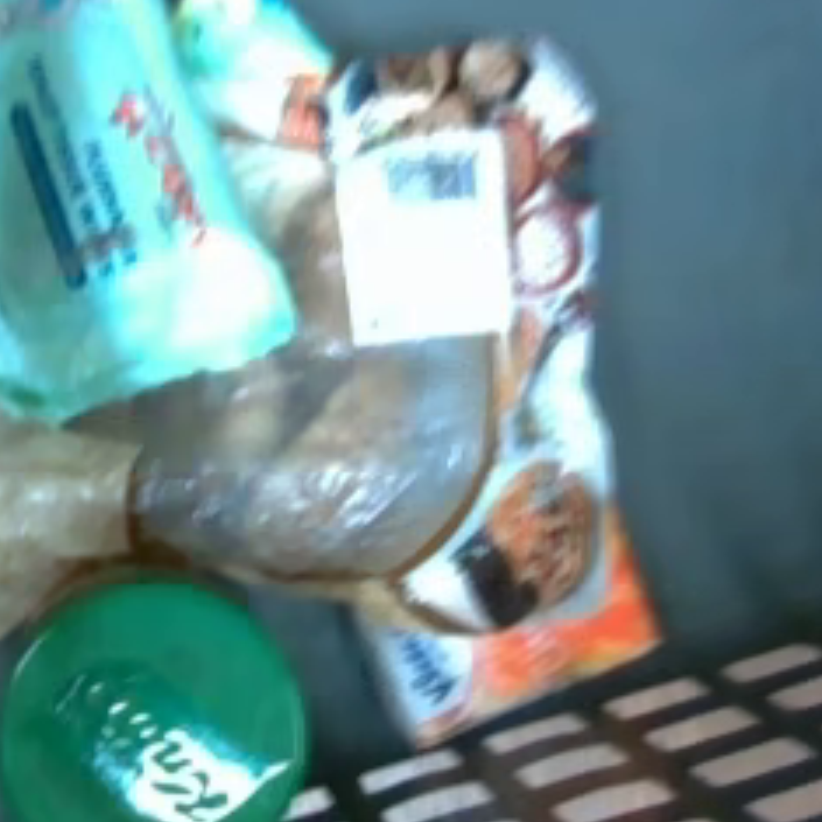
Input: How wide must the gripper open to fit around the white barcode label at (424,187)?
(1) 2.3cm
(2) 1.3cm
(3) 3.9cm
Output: 3
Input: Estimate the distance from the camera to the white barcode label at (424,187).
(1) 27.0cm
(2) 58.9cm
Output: 1
